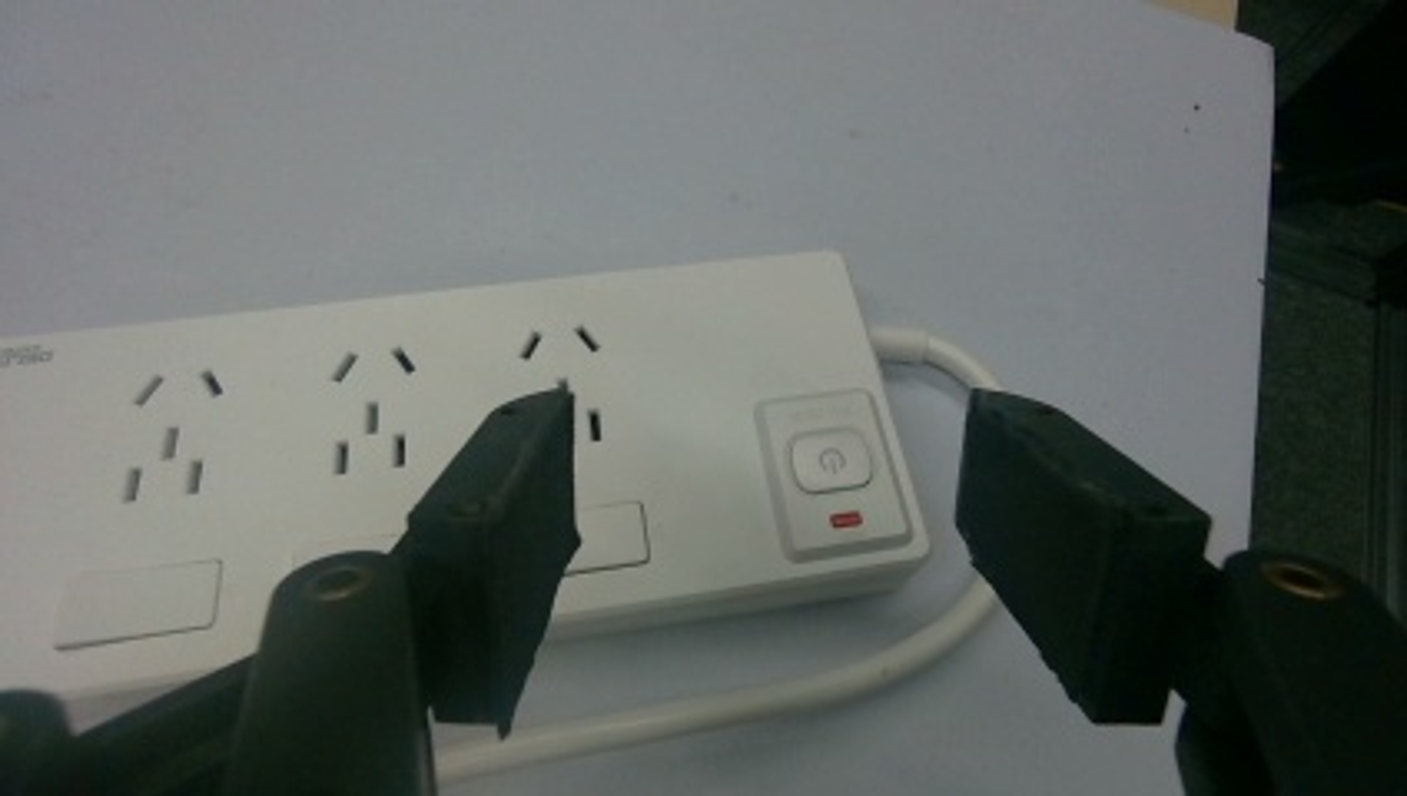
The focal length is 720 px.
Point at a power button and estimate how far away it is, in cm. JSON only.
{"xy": [834, 469], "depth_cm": 16.3}
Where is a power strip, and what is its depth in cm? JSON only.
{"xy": [227, 446], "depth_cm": 16.2}
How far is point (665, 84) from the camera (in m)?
0.254
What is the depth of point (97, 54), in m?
0.249
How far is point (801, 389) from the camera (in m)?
0.175
